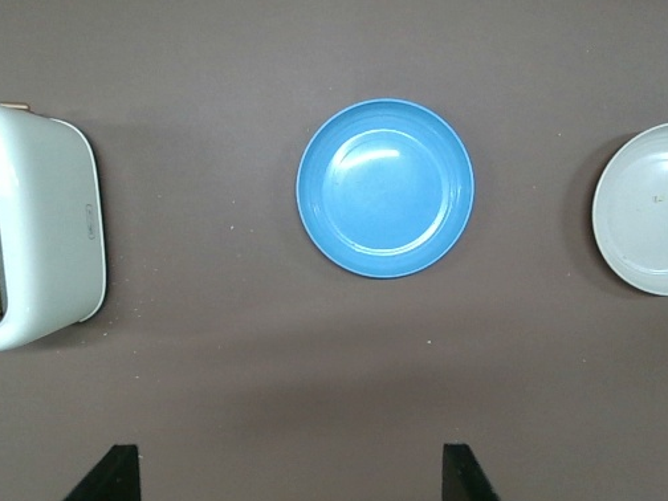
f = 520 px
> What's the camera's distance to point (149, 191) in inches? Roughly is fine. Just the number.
23
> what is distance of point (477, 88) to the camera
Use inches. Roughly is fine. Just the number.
23
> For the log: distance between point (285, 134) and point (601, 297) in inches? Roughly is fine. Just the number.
17
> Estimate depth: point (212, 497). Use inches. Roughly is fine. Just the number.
25
